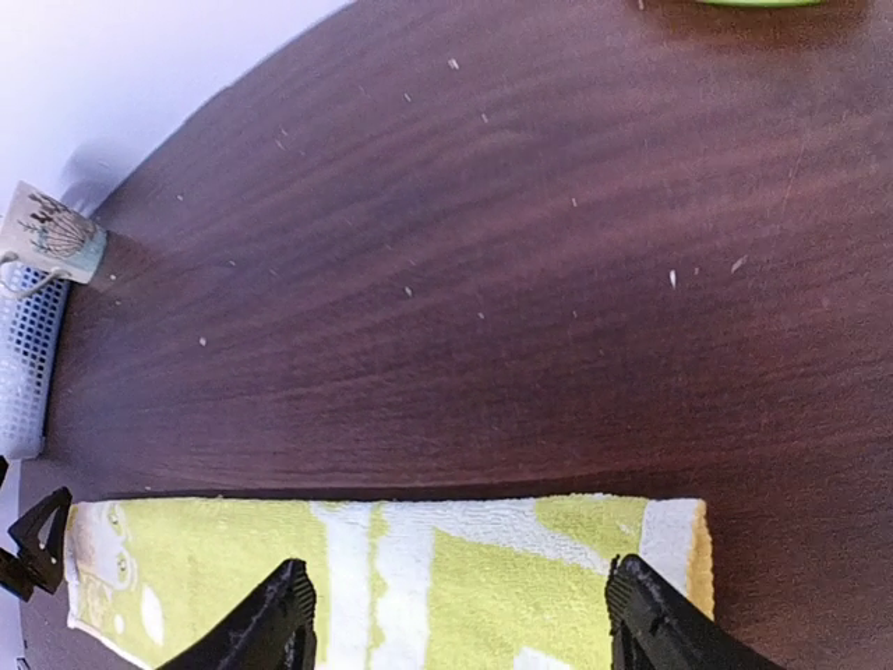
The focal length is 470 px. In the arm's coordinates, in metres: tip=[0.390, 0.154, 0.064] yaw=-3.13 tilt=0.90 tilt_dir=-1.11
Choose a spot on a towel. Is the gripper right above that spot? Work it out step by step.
Towel: at (482, 585)
Spot straight below the gripper: (540, 559)
Offset right in the image ≈ -0.020 m
Offset up in the image ≈ -0.009 m
Image right, in the arm's axes = (cos(yaw), sin(yaw)) = (cos(-3.13), sin(-3.13)) = (-1.000, -0.012)
Image up, in the arm's axes = (-sin(yaw), cos(yaw)) = (0.012, -1.000)
Move = offset right * image right + offset up * image up = -0.020 * (-1.000, -0.012) + (-0.009) * (0.012, -1.000) = (0.020, 0.009) m
Goal = tip + move = (0.390, 0.154) + (0.020, 0.009) = (0.410, 0.163) m
Length of the move = sqrt(0.020^2 + 0.009^2) = 0.022 m
Lined up (within 0.02 m)? 0.022 >= 0.02, so no
